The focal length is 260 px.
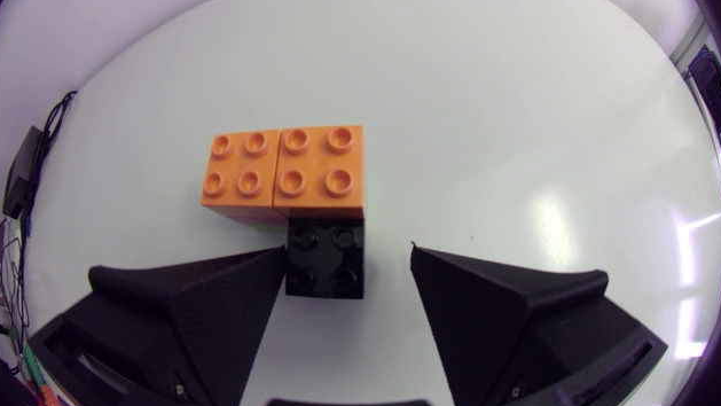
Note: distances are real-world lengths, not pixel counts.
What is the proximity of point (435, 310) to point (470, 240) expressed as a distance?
0.178ft

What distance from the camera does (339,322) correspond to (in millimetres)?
127

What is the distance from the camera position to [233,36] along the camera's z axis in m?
0.191

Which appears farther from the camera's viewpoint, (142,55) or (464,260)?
(142,55)

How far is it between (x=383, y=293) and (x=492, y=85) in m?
0.161

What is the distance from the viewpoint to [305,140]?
0.093m

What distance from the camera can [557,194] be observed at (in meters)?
0.138

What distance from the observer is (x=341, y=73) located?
168 millimetres

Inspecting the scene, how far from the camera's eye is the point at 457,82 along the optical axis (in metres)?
0.163

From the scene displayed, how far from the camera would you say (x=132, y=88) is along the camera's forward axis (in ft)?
0.618

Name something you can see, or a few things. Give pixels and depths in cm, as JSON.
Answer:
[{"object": "black brick", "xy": [324, 260], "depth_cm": 10.6}]

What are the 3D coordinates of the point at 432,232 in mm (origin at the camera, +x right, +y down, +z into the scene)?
(39, 16, 137)

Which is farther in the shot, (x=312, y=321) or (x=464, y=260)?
(x=312, y=321)

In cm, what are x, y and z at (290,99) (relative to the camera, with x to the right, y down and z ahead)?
(-4.8, -7.1, 16.4)

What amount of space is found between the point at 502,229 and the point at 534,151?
0.204 feet

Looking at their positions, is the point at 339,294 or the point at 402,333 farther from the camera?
the point at 402,333

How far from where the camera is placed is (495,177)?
0.143 m

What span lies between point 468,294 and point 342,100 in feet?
0.453
